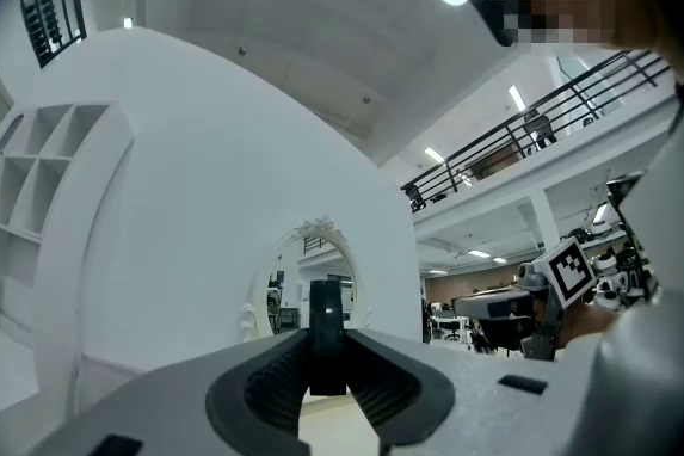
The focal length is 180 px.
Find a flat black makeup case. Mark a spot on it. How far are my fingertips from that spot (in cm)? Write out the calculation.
Where the fingertips would meet: at (334, 326), depth ≈ 11.0 cm
Flat black makeup case: at (325, 337), depth ≈ 10.1 cm
Ahead = object depth - fingertip depth = 10.1 - 11.0 = -0.9 cm
Right of the fingertips ≈ -0.6 cm
Down from the fingertips ≈ 0.2 cm
Total distance = sqrt(ahead^2 + right^2 + down^2) = sqrt((-0.9)^2 + (-0.6)^2 + 0.2^2) = 1.1 cm
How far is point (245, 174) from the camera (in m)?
0.815
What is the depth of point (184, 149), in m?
0.711
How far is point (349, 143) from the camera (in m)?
1.256
